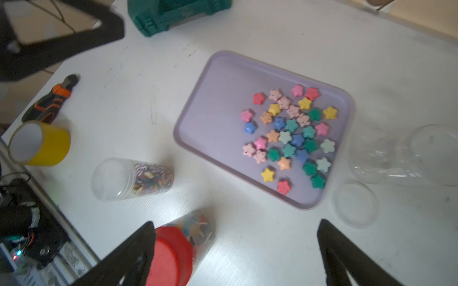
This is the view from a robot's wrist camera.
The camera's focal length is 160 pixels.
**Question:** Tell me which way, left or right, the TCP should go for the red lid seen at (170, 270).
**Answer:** left

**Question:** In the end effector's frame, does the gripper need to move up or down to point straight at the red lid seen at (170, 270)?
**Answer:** down

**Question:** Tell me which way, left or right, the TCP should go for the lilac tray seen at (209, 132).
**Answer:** left

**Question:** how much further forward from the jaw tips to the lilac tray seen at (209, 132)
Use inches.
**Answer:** 9.6 in

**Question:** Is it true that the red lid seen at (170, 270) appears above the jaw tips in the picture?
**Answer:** no

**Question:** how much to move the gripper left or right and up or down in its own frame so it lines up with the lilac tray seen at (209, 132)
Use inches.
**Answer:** 2.0 in to the left, 1.9 in down

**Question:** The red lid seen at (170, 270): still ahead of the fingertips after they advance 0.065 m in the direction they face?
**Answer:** no

